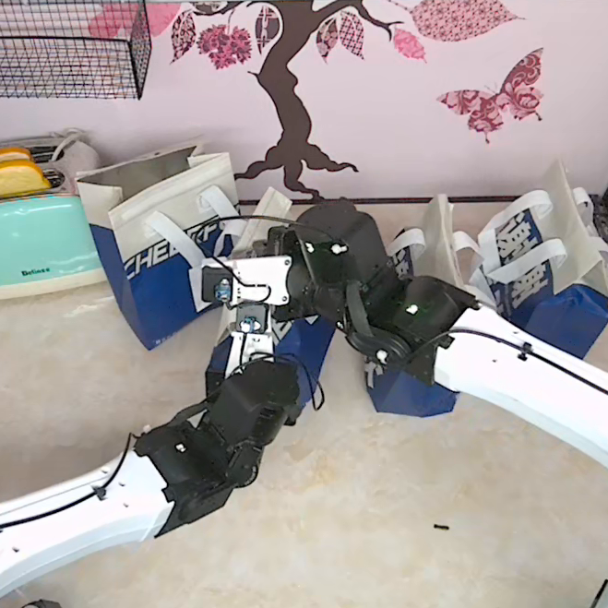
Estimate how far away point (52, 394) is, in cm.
99.3
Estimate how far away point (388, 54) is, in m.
1.053
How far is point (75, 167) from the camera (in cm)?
105.8
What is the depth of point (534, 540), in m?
0.856
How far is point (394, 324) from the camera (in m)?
0.555
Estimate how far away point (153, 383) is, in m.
1.001
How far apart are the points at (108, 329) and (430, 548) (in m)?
0.568
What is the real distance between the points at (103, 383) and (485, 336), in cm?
64.0
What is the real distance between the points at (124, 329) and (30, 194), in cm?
24.8
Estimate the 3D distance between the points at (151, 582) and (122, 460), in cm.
35.7
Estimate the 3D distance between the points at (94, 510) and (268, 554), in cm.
39.9
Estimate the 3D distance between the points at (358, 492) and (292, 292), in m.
0.368
